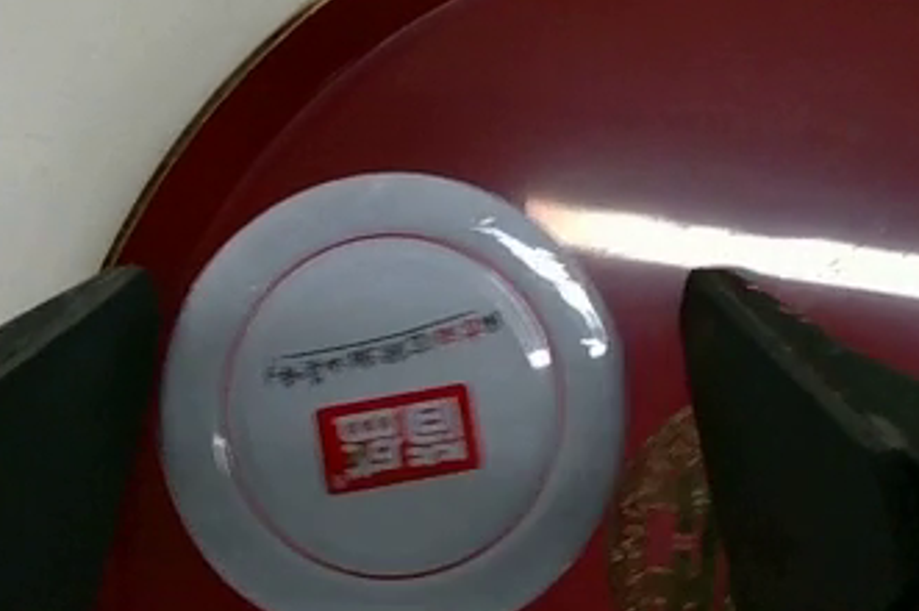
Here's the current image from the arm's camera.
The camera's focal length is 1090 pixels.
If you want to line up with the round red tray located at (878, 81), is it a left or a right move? The answer is right.
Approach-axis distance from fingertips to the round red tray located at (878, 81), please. 9.2 cm along the approach axis.
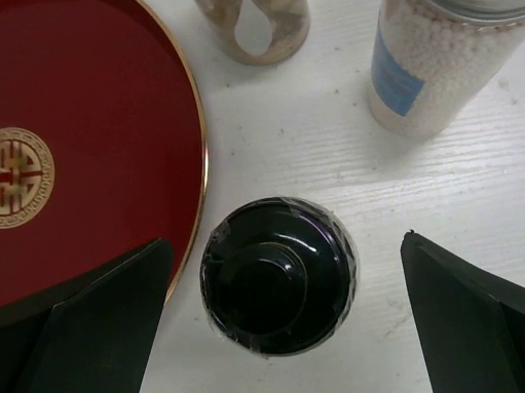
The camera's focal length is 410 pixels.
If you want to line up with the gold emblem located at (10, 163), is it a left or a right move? The answer is left.
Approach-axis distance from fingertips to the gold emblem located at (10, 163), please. 11.3 cm along the approach axis.
